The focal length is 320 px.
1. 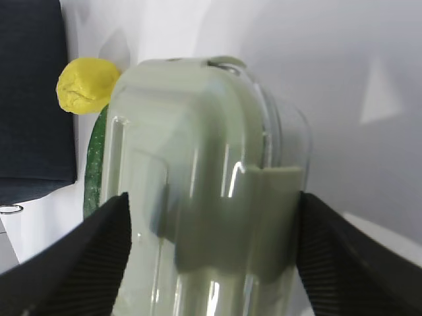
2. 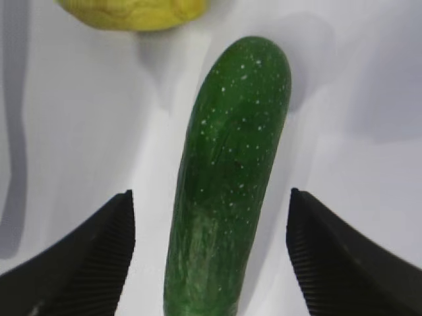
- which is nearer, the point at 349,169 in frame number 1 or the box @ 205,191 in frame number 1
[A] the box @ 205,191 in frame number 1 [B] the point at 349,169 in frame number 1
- A
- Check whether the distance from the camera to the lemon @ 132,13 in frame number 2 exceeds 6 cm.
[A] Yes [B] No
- A
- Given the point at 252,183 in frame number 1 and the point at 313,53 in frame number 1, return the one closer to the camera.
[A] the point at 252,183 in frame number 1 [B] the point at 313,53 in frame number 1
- A
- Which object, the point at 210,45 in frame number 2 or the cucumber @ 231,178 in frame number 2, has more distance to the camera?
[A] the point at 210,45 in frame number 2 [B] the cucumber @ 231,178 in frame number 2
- A
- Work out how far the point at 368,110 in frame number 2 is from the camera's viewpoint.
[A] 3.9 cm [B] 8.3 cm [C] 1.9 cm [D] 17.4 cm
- D
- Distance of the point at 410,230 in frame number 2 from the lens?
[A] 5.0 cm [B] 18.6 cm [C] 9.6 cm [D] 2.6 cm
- B
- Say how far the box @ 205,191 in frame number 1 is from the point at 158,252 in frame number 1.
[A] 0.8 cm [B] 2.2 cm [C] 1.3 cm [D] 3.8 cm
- D
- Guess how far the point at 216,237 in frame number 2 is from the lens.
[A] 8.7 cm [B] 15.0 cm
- B
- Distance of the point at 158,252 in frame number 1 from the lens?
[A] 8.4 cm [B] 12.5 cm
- B
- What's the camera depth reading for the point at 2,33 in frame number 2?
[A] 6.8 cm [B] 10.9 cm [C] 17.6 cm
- C
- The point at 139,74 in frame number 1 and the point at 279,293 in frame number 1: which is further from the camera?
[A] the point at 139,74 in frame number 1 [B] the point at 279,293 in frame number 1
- A
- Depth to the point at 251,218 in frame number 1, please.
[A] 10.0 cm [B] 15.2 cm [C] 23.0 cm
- A
